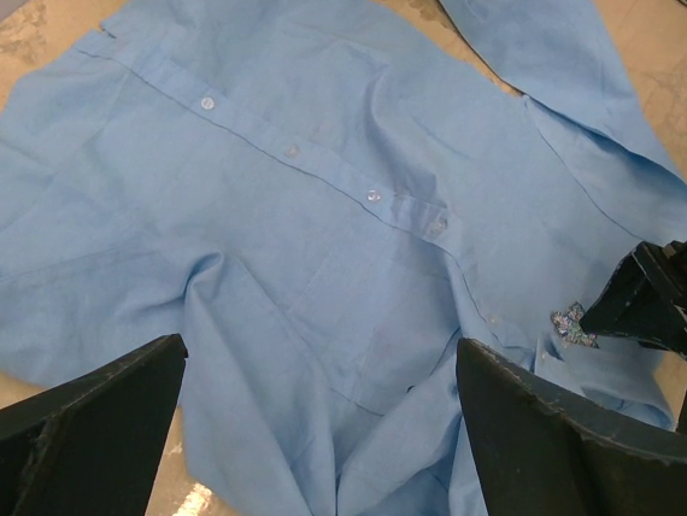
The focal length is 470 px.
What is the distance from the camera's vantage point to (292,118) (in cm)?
43.2

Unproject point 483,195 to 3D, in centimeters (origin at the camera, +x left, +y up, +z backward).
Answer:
(-12.7, 5.6, -42.5)

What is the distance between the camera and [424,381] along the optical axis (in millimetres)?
322

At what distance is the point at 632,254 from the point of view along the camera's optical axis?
325 mm

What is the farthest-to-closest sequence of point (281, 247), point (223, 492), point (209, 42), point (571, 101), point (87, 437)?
point (571, 101), point (209, 42), point (281, 247), point (223, 492), point (87, 437)

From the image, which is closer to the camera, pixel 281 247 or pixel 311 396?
pixel 311 396

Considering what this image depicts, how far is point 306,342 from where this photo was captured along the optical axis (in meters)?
0.356

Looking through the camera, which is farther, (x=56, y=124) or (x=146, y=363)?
(x=56, y=124)

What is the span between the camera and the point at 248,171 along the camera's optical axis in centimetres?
40.8

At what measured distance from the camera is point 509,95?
1.572 feet

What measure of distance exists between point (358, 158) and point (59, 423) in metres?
0.369

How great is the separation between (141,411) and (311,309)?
0.833 feet

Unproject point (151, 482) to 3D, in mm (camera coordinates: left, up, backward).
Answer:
(51, -59, -122)

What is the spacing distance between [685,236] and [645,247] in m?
0.171

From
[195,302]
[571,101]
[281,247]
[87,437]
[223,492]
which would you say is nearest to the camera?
[87,437]

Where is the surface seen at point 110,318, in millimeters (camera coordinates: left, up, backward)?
(167, -44, -333)

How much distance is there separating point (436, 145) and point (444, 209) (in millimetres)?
98

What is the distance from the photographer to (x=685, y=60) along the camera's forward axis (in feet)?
1.763

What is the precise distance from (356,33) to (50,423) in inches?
18.67

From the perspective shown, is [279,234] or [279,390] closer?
[279,390]

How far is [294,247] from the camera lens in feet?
1.265

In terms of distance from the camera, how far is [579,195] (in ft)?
1.448

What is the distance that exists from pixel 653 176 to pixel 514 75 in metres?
0.170
